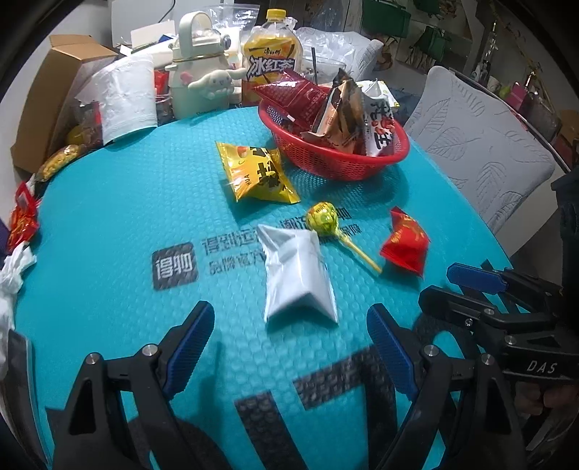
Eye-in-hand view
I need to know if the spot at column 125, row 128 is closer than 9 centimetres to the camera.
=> No.
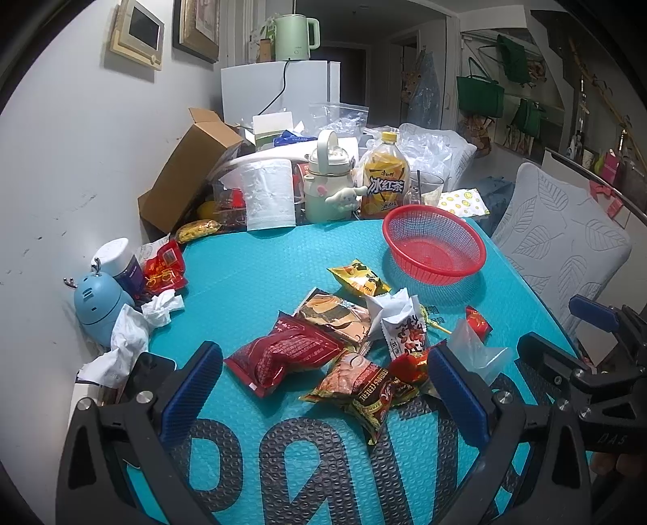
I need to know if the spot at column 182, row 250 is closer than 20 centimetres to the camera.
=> No.
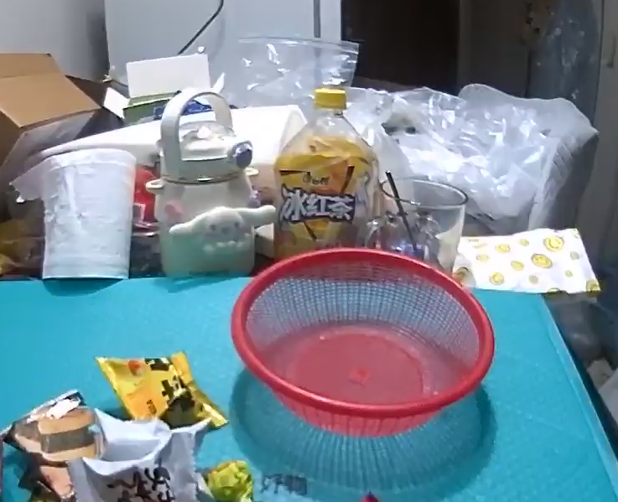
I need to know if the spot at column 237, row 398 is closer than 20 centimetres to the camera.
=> No.
